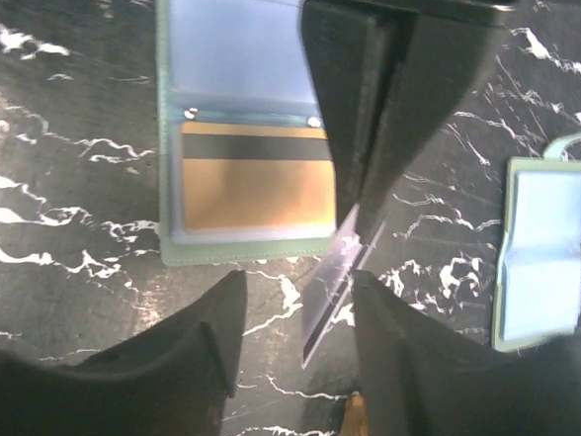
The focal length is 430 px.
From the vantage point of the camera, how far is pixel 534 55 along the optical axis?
1.064ft

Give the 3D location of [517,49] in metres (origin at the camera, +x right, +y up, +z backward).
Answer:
(0.171, 0.127, -0.316)

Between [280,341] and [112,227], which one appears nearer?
[112,227]

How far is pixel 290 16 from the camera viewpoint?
0.764 feet

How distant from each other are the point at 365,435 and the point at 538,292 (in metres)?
0.20

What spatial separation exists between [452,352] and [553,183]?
0.33 m

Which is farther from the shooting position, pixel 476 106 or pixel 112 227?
pixel 476 106

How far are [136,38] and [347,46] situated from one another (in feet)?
0.45

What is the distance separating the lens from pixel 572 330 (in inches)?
14.83

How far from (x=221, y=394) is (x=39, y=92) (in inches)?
6.87

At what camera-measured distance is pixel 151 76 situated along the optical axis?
0.22 m

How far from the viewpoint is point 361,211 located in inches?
5.81

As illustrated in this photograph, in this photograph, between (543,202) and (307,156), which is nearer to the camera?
(307,156)

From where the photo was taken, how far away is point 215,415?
3.57 inches

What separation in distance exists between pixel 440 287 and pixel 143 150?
22.6 cm

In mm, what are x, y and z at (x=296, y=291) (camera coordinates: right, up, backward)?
(4, -46, -267)

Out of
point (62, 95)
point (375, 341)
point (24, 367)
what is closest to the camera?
point (24, 367)

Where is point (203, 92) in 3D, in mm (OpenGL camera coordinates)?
(-43, 62, -215)

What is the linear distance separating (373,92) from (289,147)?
117 millimetres

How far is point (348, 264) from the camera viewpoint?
0.17 metres

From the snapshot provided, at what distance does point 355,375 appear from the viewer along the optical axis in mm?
294

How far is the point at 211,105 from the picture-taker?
0.22 m

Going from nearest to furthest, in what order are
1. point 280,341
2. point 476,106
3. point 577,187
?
1. point 280,341
2. point 476,106
3. point 577,187
